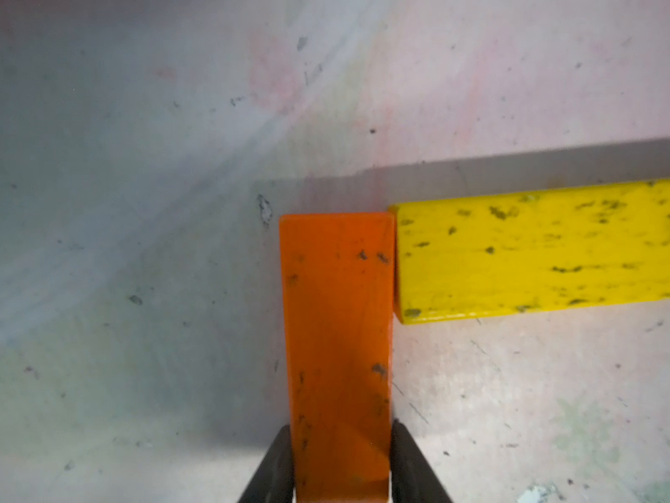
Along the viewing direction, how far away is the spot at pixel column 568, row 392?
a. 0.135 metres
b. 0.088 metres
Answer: b.
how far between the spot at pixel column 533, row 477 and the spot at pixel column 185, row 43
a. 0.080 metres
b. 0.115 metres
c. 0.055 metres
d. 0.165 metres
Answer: d.
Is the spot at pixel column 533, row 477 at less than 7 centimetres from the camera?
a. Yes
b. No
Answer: b.
